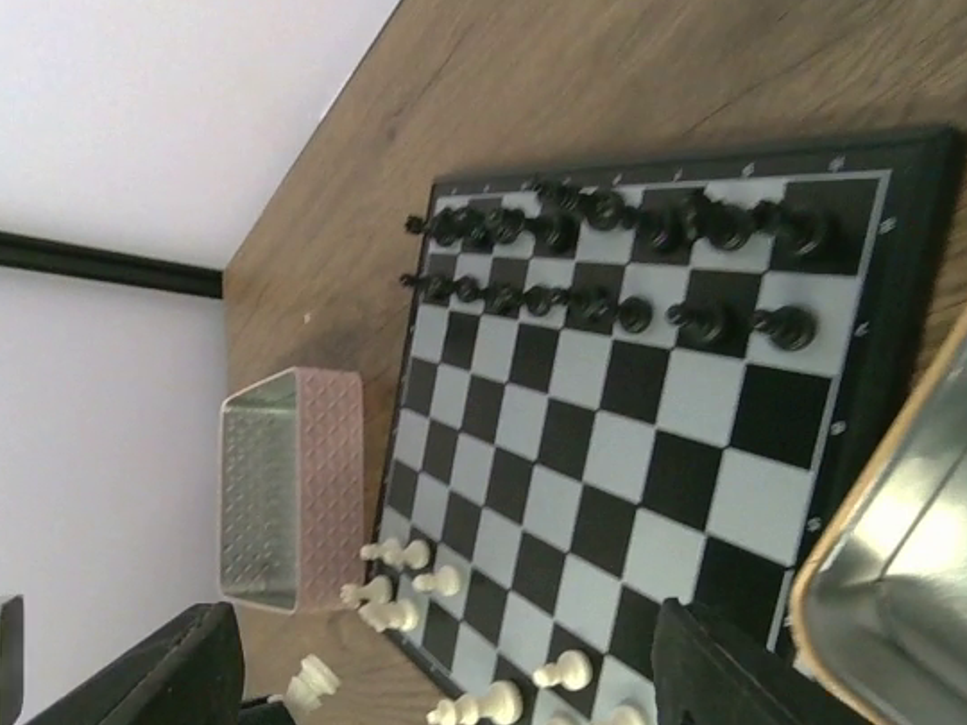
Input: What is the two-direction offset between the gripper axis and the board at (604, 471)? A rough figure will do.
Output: 0.07m right, then 0.08m down.
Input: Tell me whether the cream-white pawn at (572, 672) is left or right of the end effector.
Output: Right.
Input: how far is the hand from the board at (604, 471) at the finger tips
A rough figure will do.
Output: Approximately 0.21m.
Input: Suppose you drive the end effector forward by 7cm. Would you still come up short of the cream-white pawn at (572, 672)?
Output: Yes.
